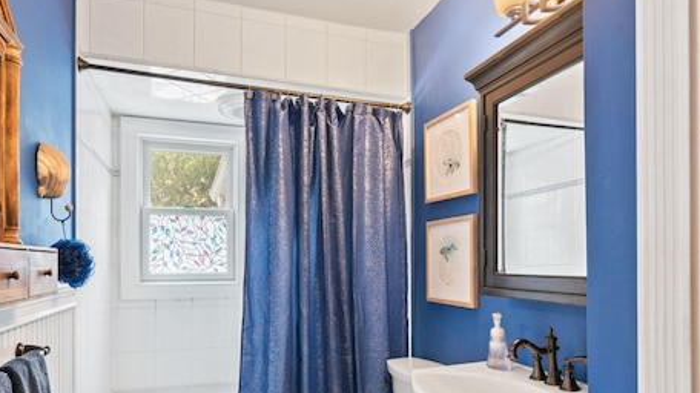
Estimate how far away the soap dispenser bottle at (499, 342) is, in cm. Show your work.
Opposite edges: (498, 312), (498, 370)
True size ≈ 19.9 cm
Size in pixels = 370 - 312 = 58 px
Focal length ≈ 450 px
Depth = focal length × true size / size in pixels = 450 × 19.9 / 58 = 154.4 cm
